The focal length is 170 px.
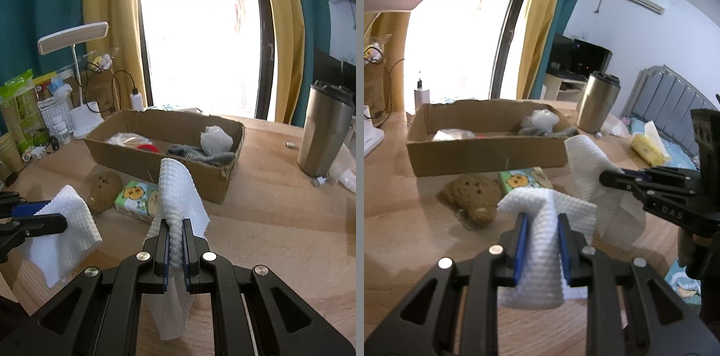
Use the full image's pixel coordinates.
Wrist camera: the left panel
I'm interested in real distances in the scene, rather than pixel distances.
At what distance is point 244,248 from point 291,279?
7.1cm

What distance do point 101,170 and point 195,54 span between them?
1504 mm

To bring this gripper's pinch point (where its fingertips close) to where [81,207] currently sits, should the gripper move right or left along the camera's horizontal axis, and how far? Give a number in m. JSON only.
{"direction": "left", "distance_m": 0.083}

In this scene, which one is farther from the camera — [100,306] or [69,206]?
[69,206]

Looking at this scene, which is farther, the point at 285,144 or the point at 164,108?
the point at 164,108

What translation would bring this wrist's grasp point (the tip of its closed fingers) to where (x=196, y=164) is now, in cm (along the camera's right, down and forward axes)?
(2.2, -5.2, 5.4)

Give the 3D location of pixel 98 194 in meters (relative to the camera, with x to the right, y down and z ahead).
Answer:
(-0.111, 0.022, 0.216)

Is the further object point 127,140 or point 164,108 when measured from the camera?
point 164,108

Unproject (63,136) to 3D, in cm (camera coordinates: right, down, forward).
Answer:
(-31.7, -11.6, 38.2)

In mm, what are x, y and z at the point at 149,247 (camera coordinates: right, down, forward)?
(-16, 39, 88)

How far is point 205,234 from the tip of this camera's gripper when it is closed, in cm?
7.8

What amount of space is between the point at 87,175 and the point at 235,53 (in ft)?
5.088

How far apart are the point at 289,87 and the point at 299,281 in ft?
3.024

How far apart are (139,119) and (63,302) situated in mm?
349

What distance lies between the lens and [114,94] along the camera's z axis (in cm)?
48.3

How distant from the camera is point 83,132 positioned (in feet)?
1.367

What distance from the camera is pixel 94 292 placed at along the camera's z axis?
5.3cm

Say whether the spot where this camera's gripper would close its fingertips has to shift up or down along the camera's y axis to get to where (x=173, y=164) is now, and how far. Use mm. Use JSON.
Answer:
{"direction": "up", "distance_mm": 49}

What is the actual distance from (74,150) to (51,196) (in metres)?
0.158

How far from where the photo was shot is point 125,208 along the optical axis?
0.673 ft

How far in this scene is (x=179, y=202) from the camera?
11.7 cm

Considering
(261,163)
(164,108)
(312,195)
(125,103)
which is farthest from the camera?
(125,103)

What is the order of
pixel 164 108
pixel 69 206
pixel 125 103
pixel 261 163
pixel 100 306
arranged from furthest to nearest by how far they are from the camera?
pixel 125 103 > pixel 164 108 > pixel 261 163 > pixel 69 206 > pixel 100 306

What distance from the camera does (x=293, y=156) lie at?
289 mm

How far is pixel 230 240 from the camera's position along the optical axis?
0.183 metres

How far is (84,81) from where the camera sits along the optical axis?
15.04 inches

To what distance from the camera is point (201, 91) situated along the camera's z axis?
1.492 metres
